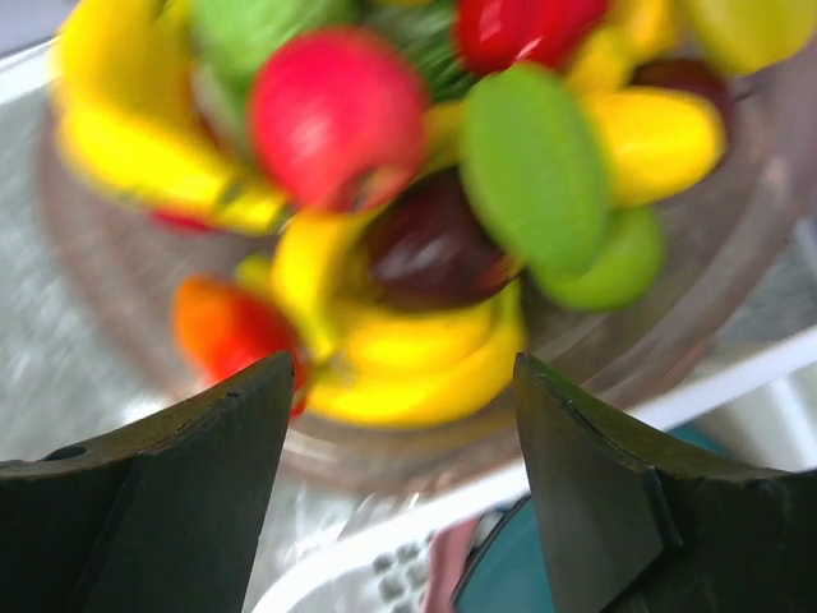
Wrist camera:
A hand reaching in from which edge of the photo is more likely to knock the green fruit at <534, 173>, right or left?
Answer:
right
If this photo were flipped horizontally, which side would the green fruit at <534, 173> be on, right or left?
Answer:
left
